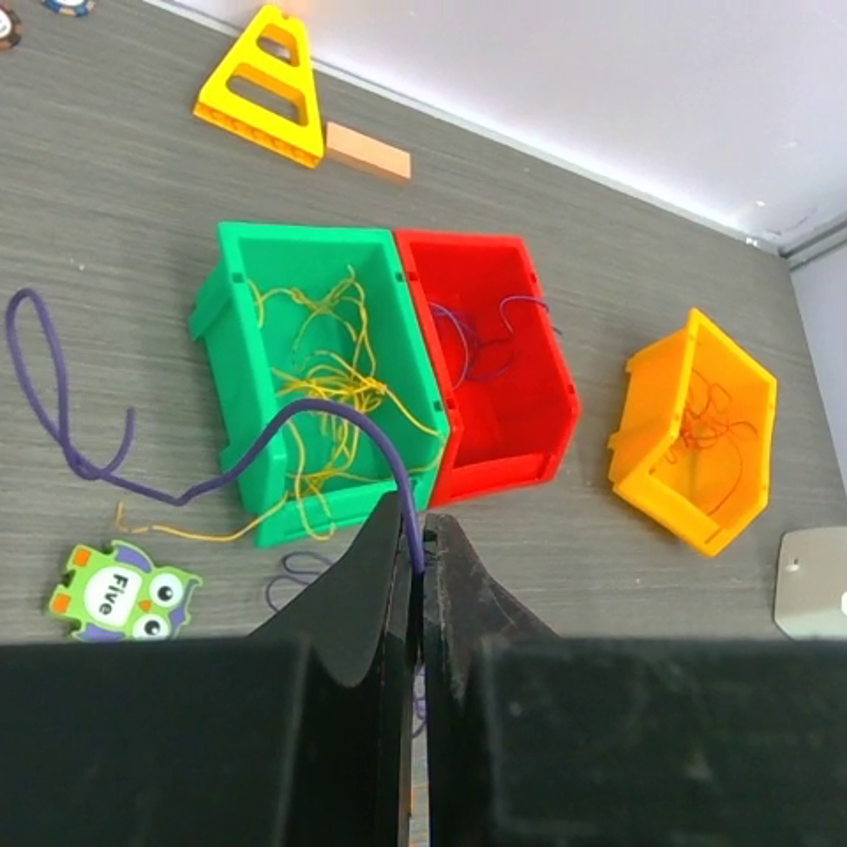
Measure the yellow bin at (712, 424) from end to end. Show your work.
Real span ≈ 15.7 cm
Edges: (630, 378), (768, 499)
Span in the image = √((768 − 630)² + (499 − 378)²) = 184 px
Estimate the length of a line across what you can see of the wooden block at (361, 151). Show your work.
Real span ≈ 7.3 cm
Edges: (325, 138), (409, 169)
Span in the image = √((409 − 325)² + (169 − 138)²) = 90 px
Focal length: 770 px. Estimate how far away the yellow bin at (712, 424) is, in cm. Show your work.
Depth = focal length × real span / span in the image = 770 × 15.7 / 184 = 65.7 cm
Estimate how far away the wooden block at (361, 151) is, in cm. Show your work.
Depth = focal length × real span / span in the image = 770 × 7.3 / 90 = 62.5 cm
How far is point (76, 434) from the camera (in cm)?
42.8
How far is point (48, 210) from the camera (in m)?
0.459
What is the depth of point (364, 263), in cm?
50.6
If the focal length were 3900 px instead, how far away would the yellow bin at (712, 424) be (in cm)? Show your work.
Depth = focal length × real span / span in the image = 3900 × 15.7 / 184 = 332.8 cm
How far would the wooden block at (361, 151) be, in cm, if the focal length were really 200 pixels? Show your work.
Depth = focal length × real span / span in the image = 200 × 7.3 / 90 = 16.2 cm
